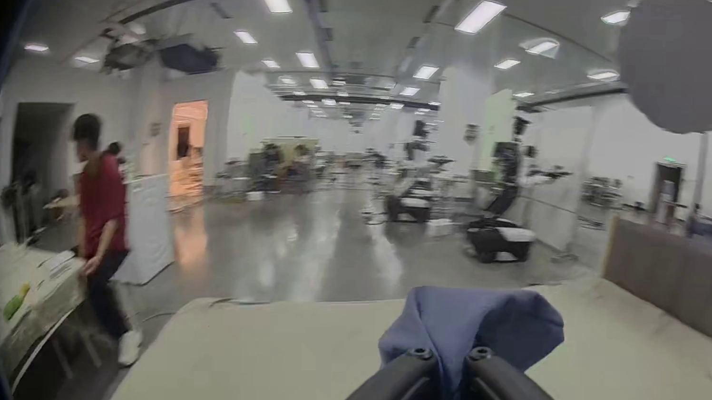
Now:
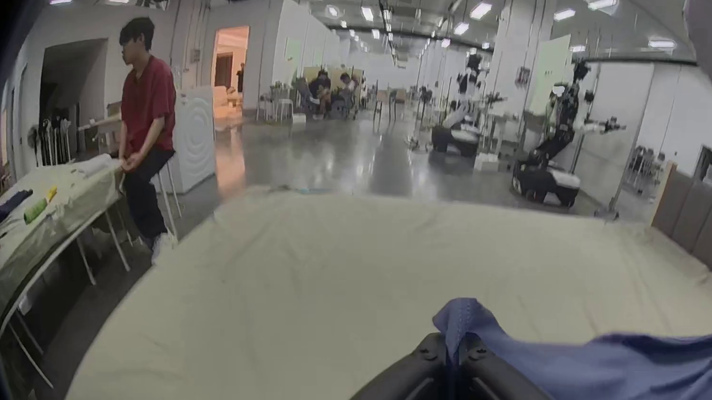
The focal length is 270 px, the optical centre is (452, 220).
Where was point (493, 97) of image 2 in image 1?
[442, 160]
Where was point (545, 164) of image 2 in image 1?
[495, 224]
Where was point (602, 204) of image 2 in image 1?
[559, 250]
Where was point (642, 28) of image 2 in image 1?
[582, 64]
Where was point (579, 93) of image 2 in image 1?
[520, 148]
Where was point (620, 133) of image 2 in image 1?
[566, 179]
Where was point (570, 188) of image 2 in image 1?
[523, 242]
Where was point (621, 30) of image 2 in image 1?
[563, 70]
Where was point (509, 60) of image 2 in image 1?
[455, 118]
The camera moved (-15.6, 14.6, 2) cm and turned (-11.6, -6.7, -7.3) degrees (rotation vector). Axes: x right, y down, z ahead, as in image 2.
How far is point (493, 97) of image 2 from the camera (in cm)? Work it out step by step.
In image 1: (442, 160)
Lens distortion: too large to triangulate
Depth ~ 382.1 cm
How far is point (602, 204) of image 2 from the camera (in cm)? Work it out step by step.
In image 1: (559, 250)
Lens distortion: too large to triangulate
Depth ~ 294.3 cm
